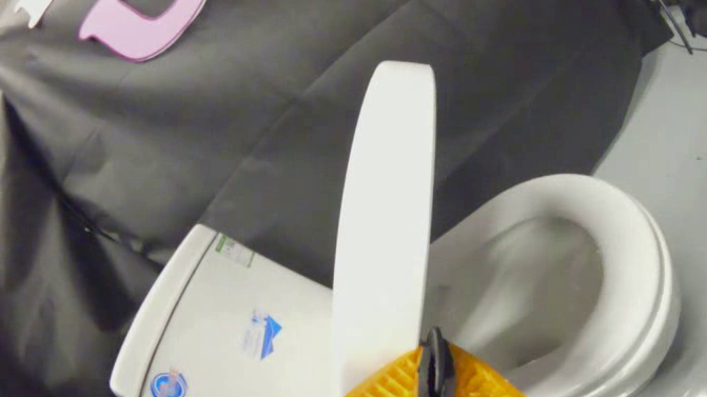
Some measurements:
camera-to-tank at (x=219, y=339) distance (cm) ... 36.5
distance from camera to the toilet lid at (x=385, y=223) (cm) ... 13.6
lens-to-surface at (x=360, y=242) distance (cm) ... 13.6
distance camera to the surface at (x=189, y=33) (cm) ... 55.2
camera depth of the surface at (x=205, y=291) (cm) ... 41.0
